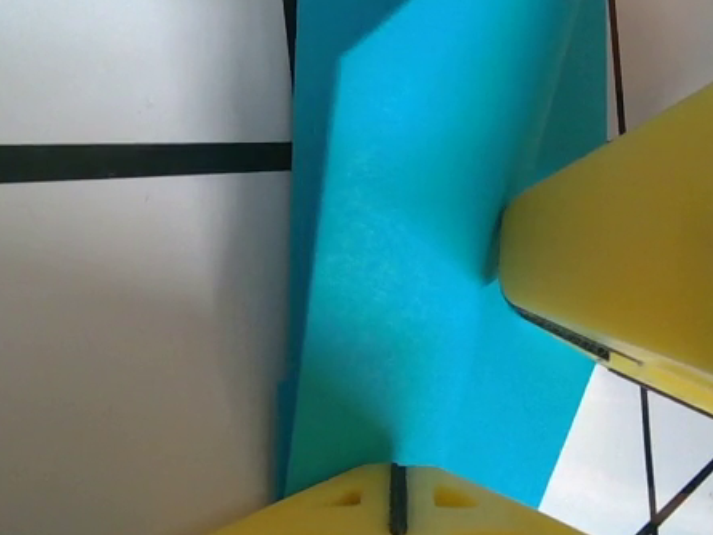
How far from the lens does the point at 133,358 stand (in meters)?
0.075

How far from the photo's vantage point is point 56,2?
0.230 ft

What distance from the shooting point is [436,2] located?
97 millimetres

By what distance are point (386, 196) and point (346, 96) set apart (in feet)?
0.050

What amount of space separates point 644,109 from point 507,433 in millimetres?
101

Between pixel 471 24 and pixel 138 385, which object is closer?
pixel 138 385

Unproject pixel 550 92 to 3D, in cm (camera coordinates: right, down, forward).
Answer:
(3.9, -3.5, 12.4)

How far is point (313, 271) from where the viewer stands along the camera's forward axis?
8.9cm

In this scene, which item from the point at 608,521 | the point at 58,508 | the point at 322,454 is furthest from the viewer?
the point at 608,521

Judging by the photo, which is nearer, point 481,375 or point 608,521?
point 481,375

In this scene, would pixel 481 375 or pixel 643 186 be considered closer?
pixel 643 186

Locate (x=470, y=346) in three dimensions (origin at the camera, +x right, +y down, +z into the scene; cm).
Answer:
(1.9, 1.3, 10.6)

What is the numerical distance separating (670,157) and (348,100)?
4.4 centimetres

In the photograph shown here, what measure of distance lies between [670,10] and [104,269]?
176 millimetres

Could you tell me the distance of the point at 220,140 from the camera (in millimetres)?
83

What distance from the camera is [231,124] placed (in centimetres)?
8.4

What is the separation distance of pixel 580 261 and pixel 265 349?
4.3 centimetres

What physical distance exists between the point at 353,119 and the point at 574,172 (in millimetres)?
32

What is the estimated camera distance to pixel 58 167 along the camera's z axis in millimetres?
70

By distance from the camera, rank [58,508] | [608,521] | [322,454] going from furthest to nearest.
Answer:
[608,521] > [322,454] > [58,508]

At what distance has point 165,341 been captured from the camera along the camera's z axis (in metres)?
0.078

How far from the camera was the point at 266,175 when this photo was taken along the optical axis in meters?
0.087

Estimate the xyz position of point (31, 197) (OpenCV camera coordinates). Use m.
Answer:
(-0.034, -0.007, 0.068)
